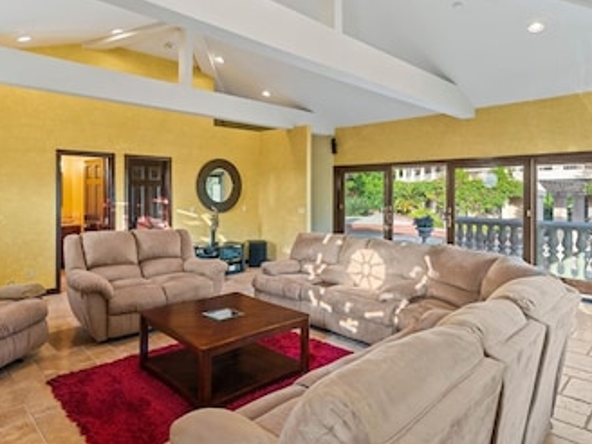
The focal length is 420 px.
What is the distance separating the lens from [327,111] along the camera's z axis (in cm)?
761

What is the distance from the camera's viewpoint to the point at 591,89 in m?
5.47

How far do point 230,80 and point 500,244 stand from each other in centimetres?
516

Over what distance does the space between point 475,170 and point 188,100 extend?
4420 millimetres

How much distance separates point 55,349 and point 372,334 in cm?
282

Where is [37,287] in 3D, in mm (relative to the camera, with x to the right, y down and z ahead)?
(-2301, 567, 3633)

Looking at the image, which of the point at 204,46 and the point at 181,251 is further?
the point at 204,46

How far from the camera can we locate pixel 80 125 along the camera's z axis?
5928 millimetres

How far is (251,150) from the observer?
8.32 meters

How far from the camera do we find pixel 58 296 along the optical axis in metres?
5.56

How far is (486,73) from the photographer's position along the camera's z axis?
219 inches

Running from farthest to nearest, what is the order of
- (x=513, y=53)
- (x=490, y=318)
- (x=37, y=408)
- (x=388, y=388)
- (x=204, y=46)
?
(x=204, y=46), (x=513, y=53), (x=37, y=408), (x=490, y=318), (x=388, y=388)

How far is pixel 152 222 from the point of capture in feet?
23.0

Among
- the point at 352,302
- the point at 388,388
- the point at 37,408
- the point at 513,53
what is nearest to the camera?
the point at 388,388

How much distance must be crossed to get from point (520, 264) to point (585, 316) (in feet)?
6.89

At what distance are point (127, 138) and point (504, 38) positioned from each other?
5358mm

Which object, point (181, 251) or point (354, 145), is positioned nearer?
point (181, 251)

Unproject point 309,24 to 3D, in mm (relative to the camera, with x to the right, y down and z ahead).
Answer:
(99, -1654, 3420)

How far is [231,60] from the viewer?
652 cm

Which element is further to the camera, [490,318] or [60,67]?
[60,67]

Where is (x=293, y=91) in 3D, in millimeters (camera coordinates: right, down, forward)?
(-77, -2261, 7086)

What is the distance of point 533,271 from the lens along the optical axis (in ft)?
11.7

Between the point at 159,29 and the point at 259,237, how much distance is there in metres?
4.44
